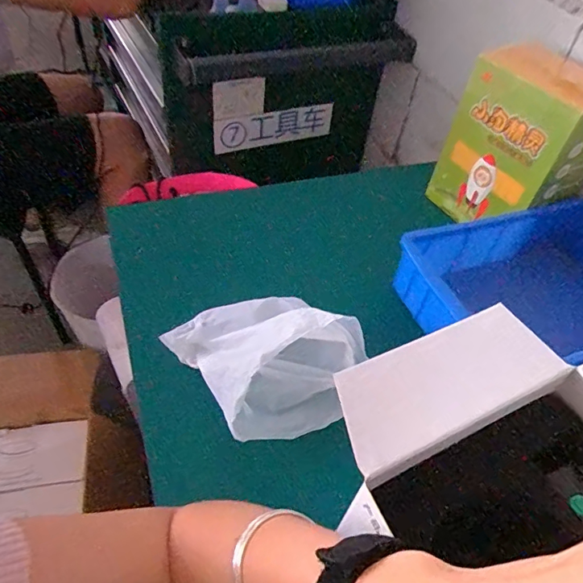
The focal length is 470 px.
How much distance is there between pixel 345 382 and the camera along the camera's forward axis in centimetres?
34.6

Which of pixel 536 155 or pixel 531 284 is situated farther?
pixel 531 284

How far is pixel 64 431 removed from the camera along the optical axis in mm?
971

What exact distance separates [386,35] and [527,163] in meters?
0.512

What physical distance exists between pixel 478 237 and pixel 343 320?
0.246 m

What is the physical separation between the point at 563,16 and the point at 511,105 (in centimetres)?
15.9

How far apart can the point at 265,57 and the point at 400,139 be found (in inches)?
13.20

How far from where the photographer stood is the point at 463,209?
665 millimetres

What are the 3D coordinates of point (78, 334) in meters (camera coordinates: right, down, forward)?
(-0.494, 0.100, 1.089)

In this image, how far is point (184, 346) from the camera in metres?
0.475

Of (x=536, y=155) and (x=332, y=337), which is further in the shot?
(x=536, y=155)

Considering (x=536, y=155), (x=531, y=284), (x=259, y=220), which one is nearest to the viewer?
(x=536, y=155)

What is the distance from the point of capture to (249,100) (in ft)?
2.889

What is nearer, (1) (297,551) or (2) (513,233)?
(1) (297,551)

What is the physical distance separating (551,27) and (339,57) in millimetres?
412

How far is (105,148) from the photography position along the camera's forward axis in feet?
3.355

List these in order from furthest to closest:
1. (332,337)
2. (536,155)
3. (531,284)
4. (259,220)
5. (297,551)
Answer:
(259,220) → (531,284) → (536,155) → (332,337) → (297,551)

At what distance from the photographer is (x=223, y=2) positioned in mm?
1005

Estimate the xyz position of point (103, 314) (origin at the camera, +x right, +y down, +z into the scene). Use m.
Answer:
(-0.404, 0.049, 1.008)

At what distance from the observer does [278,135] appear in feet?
3.207

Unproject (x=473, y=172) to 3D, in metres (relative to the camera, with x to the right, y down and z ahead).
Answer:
(0.243, -0.159, 0.630)

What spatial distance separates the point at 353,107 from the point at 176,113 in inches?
14.59

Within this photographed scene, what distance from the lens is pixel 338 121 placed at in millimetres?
1024
